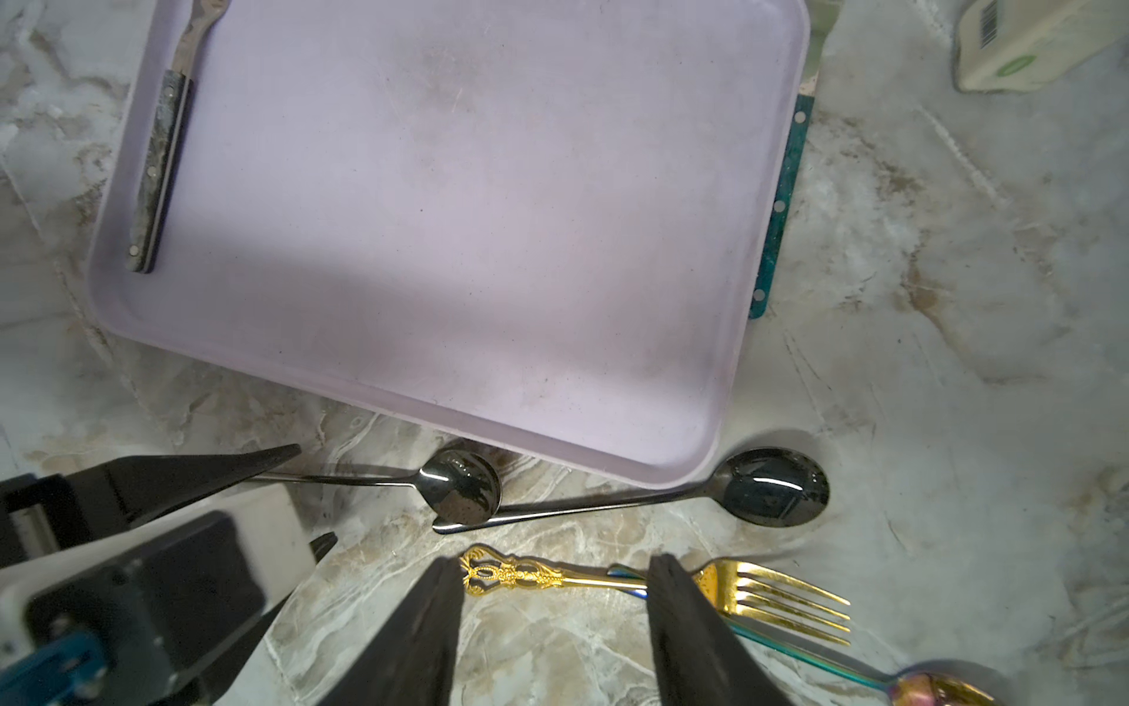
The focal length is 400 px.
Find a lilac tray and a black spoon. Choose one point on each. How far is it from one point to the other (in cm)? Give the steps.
Lilac tray: pixel (472, 195), depth ≈ 23.3 cm
Black spoon: pixel (770, 483), depth ≈ 20.2 cm
Gap in the image plane ≈ 21.8 cm
Depth gap = 23.3 - 20.2 = 3.1 cm
Total distance = √(gap in the image plane² + depth gap²) = √(21.8² + 3.1²) = 22.0 cm
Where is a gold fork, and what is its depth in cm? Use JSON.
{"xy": [738, 584], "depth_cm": 21.6}
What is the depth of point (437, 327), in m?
0.232
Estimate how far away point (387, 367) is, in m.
0.234
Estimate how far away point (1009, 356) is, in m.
0.211
